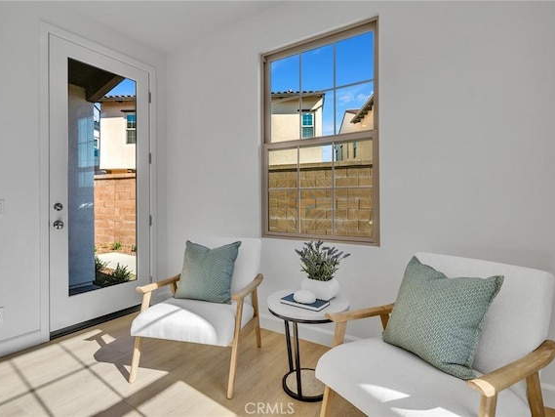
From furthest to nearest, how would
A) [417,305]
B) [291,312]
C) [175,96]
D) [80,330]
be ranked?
[175,96] → [80,330] → [291,312] → [417,305]

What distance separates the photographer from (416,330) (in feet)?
4.58

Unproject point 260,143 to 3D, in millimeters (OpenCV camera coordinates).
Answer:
(-148, -573, 2845)

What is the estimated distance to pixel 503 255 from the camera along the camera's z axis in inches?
74.2

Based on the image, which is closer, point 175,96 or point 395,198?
point 395,198

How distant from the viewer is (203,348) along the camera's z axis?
2.41 m

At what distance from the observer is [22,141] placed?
2.36 m

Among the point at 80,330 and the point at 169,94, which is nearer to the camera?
the point at 80,330

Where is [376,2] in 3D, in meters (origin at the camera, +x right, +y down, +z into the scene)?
(0.68, -1.42, 2.26)

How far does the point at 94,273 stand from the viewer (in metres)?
2.88

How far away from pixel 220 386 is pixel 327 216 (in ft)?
4.66

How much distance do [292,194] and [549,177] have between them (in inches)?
65.8

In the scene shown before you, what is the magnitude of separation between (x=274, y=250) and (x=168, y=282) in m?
0.89

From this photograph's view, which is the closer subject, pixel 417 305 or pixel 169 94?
pixel 417 305

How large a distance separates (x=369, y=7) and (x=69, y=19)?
240cm

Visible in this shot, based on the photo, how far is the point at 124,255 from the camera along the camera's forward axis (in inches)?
123

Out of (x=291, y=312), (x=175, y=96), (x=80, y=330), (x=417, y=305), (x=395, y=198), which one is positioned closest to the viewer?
(x=417, y=305)

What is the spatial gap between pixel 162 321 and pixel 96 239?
4.76 ft

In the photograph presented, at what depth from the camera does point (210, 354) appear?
233 cm

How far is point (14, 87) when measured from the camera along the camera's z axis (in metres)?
2.32

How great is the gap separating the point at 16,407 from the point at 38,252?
3.74ft

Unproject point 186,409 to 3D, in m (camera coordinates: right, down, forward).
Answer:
(-0.48, 1.07, 1.71)

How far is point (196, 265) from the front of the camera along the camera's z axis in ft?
7.50
